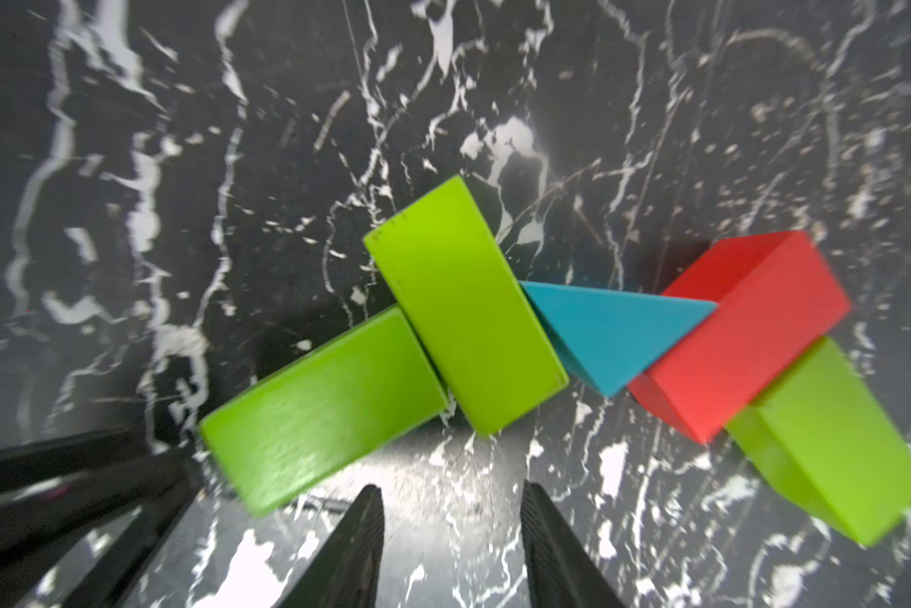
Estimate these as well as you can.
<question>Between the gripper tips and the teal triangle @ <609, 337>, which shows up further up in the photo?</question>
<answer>The teal triangle @ <609, 337></answer>
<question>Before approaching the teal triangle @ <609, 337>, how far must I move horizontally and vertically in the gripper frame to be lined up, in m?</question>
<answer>0.038 m to the right; 0.038 m up</answer>
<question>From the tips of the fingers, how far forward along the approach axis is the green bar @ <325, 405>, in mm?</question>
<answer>9 mm</answer>
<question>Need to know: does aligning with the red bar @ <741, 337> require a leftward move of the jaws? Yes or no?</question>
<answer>No</answer>
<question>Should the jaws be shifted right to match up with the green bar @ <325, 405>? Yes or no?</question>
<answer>No</answer>
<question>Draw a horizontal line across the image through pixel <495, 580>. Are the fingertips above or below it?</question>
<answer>Above</answer>
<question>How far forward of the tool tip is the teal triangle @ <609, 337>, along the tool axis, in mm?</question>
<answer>21 mm</answer>
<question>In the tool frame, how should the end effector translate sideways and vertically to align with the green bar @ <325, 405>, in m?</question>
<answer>0.041 m to the left; 0.025 m up</answer>
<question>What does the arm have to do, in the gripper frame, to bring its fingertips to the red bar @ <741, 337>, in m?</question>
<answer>0.079 m to the right; 0.036 m up; 0.025 m forward</answer>
